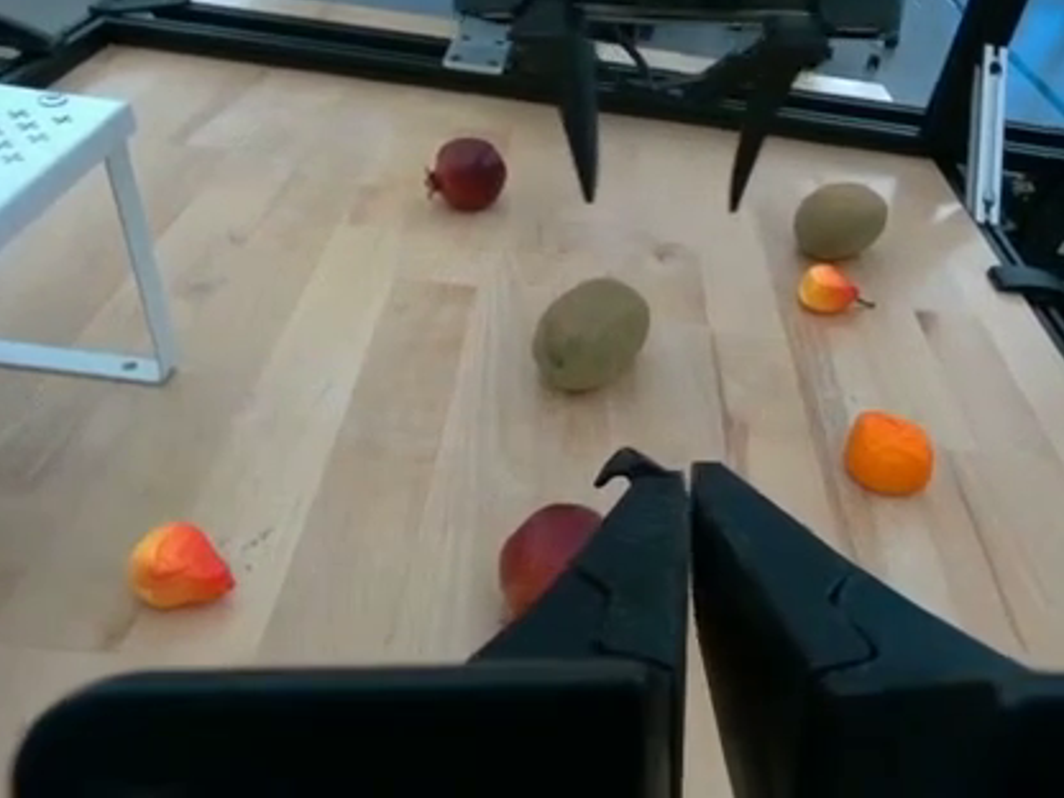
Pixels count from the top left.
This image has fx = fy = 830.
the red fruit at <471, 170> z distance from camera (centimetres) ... 54.2
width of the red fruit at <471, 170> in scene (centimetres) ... 4.6
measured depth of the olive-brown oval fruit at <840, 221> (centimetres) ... 55.7
